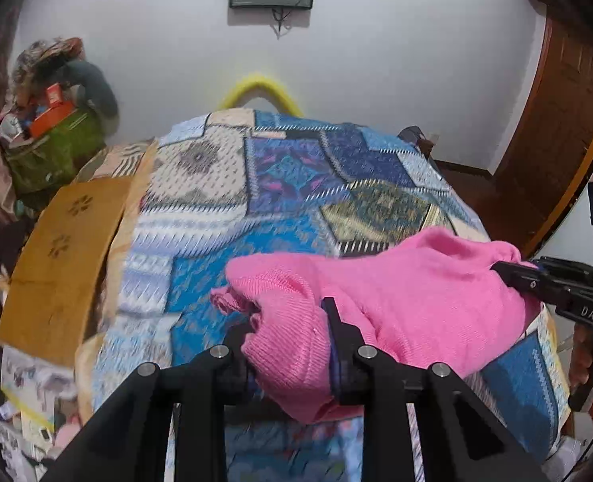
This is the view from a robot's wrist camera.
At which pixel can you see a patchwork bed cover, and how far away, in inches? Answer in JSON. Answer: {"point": [293, 178], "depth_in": 20}
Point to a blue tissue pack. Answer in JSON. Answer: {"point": null}
